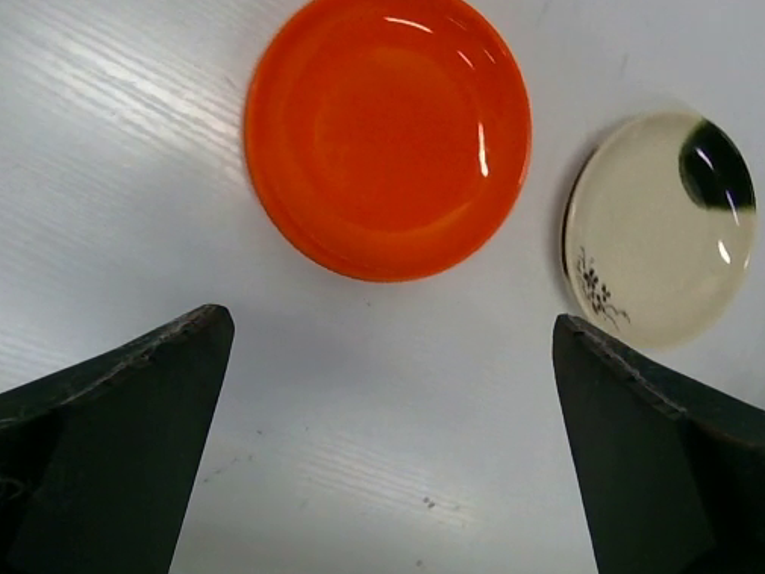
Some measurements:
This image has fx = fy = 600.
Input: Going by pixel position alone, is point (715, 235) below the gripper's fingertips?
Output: no
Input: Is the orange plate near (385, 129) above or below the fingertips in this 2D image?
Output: above
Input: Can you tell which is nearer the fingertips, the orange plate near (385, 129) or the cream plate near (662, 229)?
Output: the orange plate
